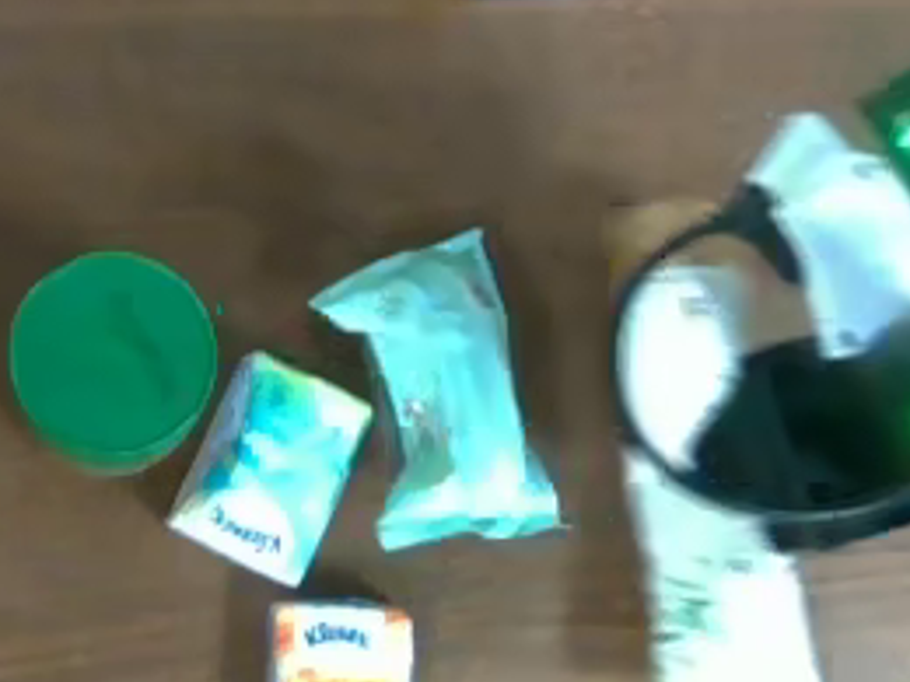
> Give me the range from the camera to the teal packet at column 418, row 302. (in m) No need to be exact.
0.43 m
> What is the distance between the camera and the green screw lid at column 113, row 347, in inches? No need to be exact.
14 in
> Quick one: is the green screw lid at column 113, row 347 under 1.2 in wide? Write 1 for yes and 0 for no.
0
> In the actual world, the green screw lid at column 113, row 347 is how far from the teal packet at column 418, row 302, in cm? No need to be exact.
12 cm
